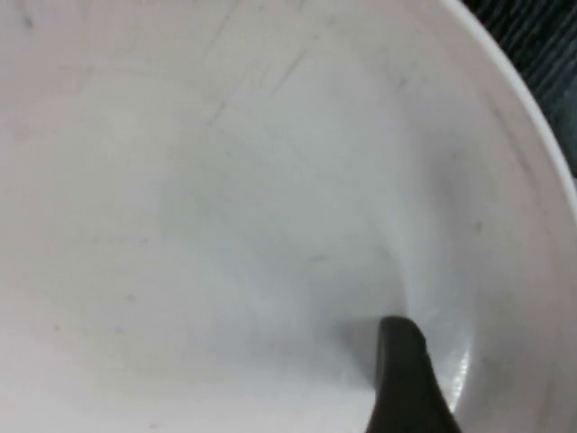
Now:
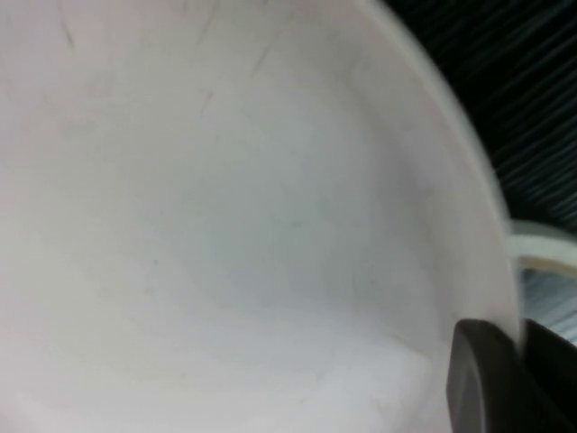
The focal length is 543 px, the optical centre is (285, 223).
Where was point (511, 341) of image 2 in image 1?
on the gripper
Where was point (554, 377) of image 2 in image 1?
on the gripper
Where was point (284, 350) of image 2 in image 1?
out of view
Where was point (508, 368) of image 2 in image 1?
on the gripper
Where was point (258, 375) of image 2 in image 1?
out of view
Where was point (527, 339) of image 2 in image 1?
on the gripper
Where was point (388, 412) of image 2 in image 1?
out of view
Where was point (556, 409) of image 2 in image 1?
on the gripper
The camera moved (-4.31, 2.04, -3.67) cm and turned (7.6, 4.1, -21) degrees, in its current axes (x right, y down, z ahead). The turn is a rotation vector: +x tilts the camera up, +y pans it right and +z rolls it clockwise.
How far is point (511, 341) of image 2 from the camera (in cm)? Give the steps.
Same point in image 1: it moves with the camera, so can't triangulate
Depth ≈ 10.0 cm
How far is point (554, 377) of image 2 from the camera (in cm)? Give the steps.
Same point in image 1: it moves with the camera, so can't triangulate
Depth ≈ 9.0 cm
